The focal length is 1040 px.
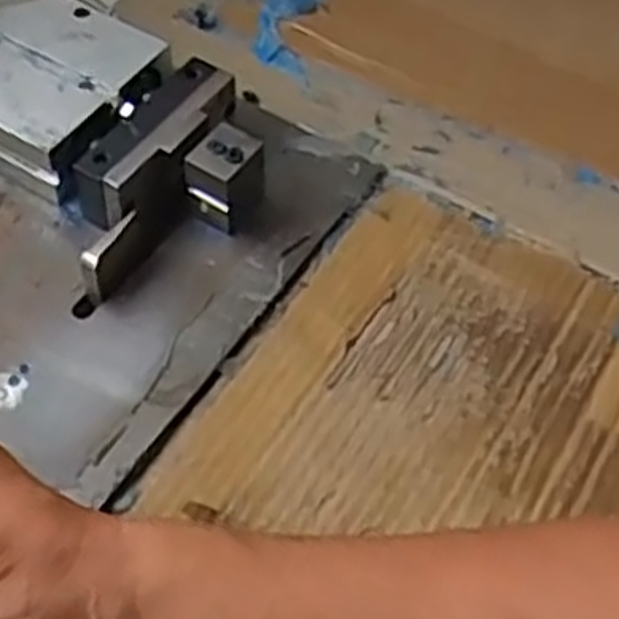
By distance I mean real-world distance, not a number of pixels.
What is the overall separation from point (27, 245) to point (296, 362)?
143mm

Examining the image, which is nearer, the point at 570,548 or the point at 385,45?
the point at 570,548

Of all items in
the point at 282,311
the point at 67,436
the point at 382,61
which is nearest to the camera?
the point at 67,436

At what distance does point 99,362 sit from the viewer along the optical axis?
0.459 m

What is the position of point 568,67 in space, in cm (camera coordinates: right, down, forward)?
(15.0, -14.0, 60.0)

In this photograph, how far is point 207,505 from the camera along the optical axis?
1.404 feet

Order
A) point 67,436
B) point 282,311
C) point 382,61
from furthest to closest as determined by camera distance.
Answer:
point 382,61 > point 282,311 > point 67,436

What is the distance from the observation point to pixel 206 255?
497mm

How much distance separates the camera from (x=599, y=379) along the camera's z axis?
1.567 feet

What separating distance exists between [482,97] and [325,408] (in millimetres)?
223

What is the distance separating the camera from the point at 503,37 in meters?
0.602

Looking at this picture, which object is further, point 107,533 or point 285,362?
point 285,362

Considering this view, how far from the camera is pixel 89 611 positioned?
1.038 feet

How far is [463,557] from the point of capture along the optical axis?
35.1 cm

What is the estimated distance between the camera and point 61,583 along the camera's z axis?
31.4cm

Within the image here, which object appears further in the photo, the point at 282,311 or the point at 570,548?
the point at 282,311

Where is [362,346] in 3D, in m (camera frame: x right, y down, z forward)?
(0.023, 0.016, 0.478)

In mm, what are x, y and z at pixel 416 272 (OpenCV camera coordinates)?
(51, -19, 508)

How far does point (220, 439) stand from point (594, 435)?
0.159 metres

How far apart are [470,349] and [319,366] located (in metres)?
0.070

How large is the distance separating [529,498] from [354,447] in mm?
73

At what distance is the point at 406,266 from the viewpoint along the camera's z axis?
1.670 ft

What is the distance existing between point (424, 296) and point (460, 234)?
0.139ft
